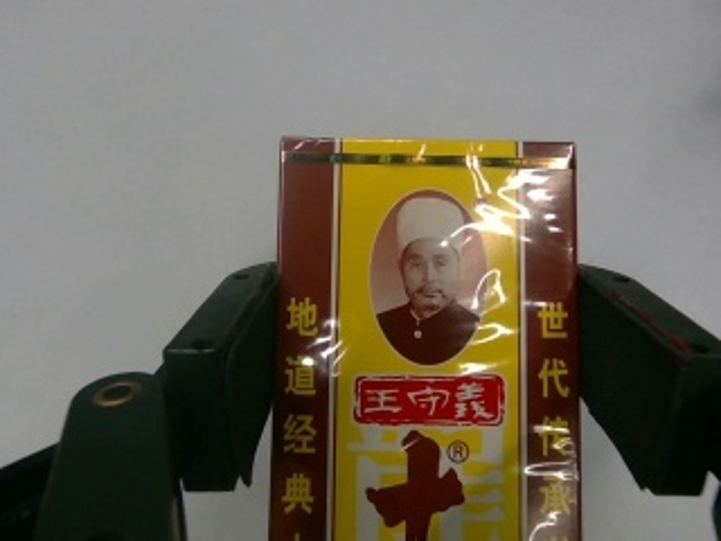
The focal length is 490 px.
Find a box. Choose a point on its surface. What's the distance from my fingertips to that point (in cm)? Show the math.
Where the fingertips would meet: pixel (418, 303), depth ≈ 11.4 cm
Box: pixel (426, 406), depth ≈ 8.2 cm
Ahead = object depth − fingertip depth = 8.2 − 11.4 = -3.2 cm
Right of the fingertips ≈ -0.1 cm
Down from the fingertips ≈ 1.5 cm
Total distance = √(ahead² + right² + down²) = √((-3.2)² + (-0.1)² + 1.5²) = 3.5 cm
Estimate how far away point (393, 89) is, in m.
0.19
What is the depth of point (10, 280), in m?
0.16
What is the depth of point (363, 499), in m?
0.08
